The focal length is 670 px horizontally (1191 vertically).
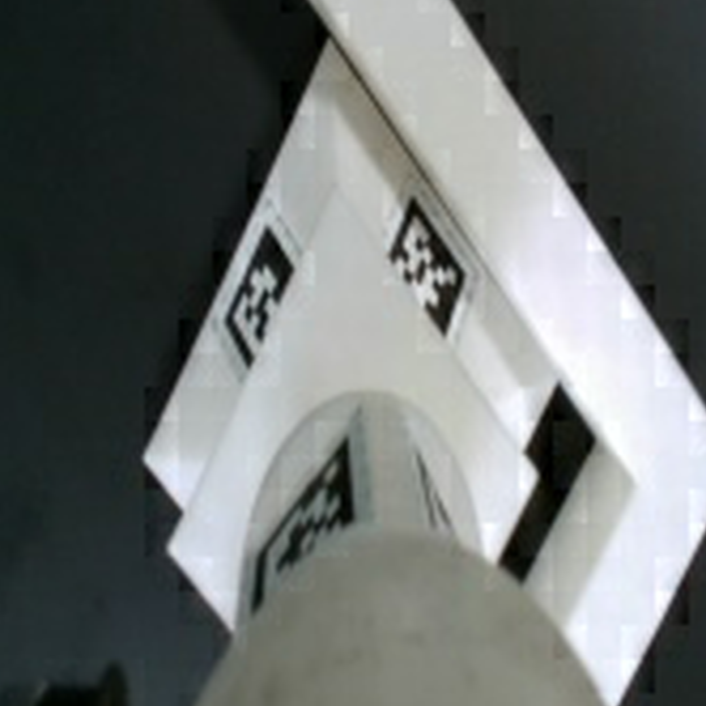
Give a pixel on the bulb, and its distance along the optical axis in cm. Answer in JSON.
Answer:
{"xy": [397, 699], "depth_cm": 6.2}

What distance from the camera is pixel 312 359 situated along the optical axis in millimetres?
137

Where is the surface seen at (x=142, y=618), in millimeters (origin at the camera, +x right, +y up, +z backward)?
(-63, -45, -204)

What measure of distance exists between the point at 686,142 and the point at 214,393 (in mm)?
143

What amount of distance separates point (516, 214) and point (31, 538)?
14.8cm

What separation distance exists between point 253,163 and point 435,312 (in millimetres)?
58

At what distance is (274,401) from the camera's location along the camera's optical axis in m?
0.137

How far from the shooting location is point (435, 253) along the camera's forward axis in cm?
18.2

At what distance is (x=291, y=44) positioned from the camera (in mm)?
191

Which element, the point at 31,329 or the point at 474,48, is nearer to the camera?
the point at 474,48

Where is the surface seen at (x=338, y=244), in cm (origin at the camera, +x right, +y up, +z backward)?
(-0.3, 1.2, -13.5)

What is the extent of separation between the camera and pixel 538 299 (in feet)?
0.550

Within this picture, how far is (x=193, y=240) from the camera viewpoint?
0.195m

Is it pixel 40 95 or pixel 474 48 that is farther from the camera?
pixel 40 95

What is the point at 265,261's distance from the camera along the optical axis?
18.6 cm

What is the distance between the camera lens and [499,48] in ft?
0.628

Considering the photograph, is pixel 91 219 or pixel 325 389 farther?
pixel 91 219

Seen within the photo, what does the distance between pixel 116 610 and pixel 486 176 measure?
0.129 meters
